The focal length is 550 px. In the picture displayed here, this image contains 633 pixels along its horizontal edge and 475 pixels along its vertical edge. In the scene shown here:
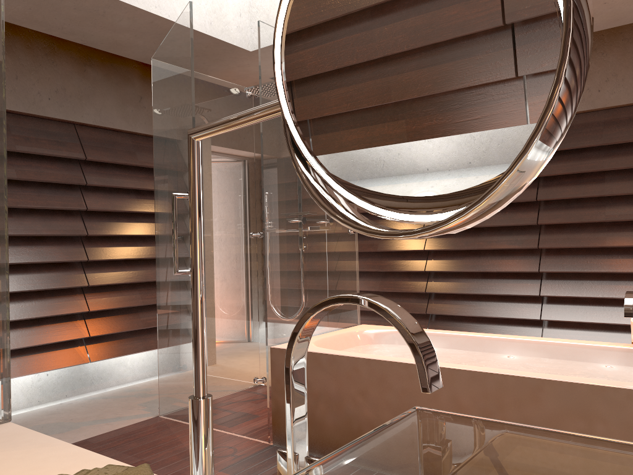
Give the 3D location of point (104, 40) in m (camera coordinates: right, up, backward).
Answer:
(-1.49, 1.39, -3.86)

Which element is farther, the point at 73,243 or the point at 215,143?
the point at 73,243

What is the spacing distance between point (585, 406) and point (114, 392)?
10.4 ft

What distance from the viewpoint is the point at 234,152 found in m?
3.93

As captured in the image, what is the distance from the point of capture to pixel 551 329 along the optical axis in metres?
4.33

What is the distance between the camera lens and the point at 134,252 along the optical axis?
4440 millimetres

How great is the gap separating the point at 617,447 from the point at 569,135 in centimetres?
420

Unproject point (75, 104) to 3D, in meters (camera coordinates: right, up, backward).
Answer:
(-1.81, 1.00, -4.13)

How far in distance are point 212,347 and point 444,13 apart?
143 inches

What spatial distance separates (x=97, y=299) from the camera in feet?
13.7

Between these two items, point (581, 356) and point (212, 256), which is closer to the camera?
point (581, 356)

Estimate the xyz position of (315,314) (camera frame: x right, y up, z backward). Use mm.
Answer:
(-1, -75, -537)

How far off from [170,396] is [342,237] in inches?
54.0

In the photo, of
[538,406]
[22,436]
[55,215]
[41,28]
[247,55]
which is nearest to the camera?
[22,436]

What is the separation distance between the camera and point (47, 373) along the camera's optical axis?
3.99m

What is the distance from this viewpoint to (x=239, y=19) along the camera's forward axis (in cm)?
406

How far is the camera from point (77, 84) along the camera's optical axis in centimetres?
415

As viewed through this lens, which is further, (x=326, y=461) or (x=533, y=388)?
(x=533, y=388)

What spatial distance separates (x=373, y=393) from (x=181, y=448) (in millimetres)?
1068

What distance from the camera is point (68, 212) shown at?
408cm

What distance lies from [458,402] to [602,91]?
305 centimetres

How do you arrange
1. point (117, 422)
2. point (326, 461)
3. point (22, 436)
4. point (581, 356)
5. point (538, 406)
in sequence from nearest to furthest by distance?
point (326, 461)
point (22, 436)
point (538, 406)
point (581, 356)
point (117, 422)

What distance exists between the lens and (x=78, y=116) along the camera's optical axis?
13.6 feet
